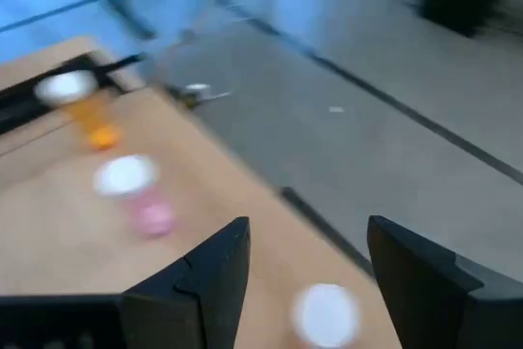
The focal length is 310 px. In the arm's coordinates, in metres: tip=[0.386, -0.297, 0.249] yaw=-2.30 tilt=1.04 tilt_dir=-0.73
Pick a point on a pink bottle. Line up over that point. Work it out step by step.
Pink bottle: pixel (126, 177)
Where the gripper would land: (300, 313)
Error right in the picture ≈ -0.098 m
Error up in the picture ≈ 0.052 m
Picture right, in the arm's axes = (cos(yaw), sin(yaw)) = (cos(-2.30), sin(-2.30)) = (-0.666, -0.746)
Picture up, in the arm's axes = (-sin(yaw), cos(yaw)) = (0.746, -0.666)
Move = error right · picture right + error up · picture up = -0.098 · (-0.666, -0.746) + 0.052 · (0.746, -0.666) = (0.104, 0.038) m
Goal = tip + move = (0.386, -0.297) + (0.104, 0.038) = (0.490, -0.259) m
Distance to move = √(0.104² + 0.038²) = 0.111 m
Lined up to begin with (within 0.02 m)? 0.111 ≥ 0.02, so no
